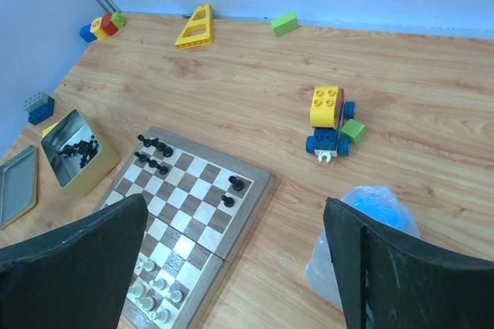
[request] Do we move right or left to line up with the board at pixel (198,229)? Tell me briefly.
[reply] To grasp the board at pixel (198,229), the jaws have to slide left.
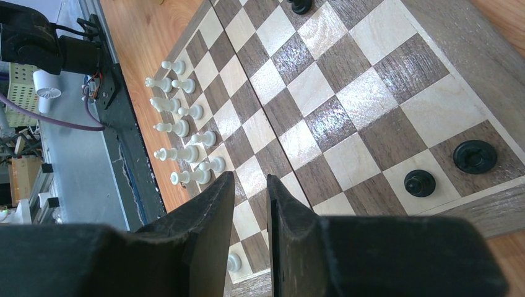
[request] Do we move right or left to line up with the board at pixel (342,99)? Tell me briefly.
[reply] To grasp the board at pixel (342,99), the jaws have to slide right.
